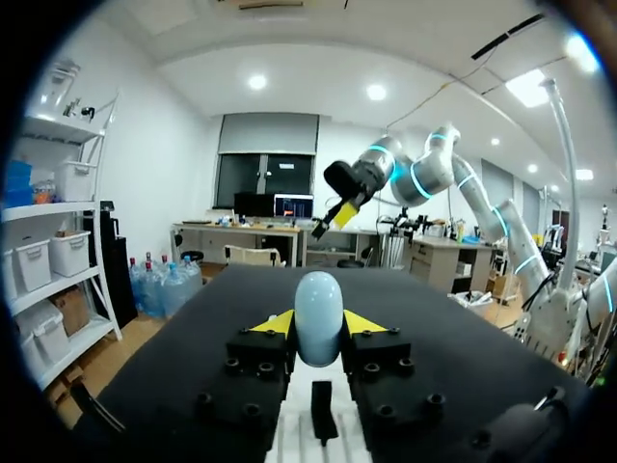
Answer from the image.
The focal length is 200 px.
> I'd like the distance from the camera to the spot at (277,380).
0.06 m
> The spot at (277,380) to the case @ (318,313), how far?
0.04 m
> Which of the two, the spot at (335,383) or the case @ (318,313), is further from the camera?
The spot at (335,383)
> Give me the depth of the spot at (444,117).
2.11 m
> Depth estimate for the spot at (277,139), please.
2.88 m
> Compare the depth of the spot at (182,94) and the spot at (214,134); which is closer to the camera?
The spot at (182,94)
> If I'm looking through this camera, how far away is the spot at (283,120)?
2.84 m
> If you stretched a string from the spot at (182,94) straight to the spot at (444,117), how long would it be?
3.66 m
